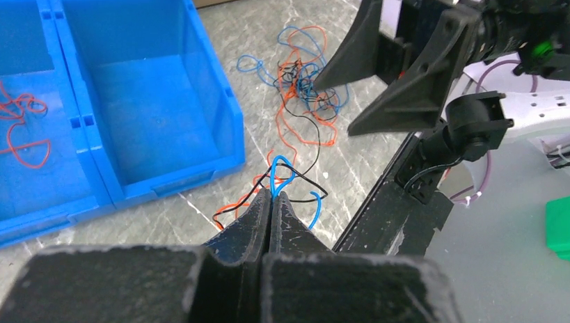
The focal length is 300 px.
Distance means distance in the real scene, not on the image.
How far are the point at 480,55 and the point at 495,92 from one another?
193 millimetres

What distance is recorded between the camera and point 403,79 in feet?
0.812

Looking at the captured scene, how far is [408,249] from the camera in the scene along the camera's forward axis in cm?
45.5

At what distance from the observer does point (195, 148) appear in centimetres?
42.0

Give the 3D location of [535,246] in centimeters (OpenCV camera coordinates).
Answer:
(46.0, 15.5, 54.1)

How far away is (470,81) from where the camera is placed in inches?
27.06

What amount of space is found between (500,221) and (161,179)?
57.4 cm

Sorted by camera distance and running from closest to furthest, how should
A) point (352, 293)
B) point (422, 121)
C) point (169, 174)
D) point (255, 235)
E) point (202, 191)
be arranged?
point (352, 293), point (255, 235), point (422, 121), point (169, 174), point (202, 191)

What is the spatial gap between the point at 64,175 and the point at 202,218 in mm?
168

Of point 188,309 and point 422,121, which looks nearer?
point 188,309

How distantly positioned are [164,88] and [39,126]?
0.160 m

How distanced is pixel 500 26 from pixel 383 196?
28.3 centimetres

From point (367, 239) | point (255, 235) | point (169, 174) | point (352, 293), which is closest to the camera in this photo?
point (352, 293)

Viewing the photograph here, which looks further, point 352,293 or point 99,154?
point 99,154

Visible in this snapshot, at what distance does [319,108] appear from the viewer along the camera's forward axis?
1.714 ft

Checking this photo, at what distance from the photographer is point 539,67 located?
0.289 m

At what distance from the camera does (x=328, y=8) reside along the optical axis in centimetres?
64.4

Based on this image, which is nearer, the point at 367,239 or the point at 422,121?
the point at 422,121

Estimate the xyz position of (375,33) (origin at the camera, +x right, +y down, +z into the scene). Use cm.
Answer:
(9.5, -13.3, 31.1)

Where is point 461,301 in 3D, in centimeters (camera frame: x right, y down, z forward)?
(26.8, 21.1, 44.9)

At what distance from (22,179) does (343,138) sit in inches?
17.23

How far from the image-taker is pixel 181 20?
1.332ft

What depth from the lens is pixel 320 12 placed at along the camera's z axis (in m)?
0.632
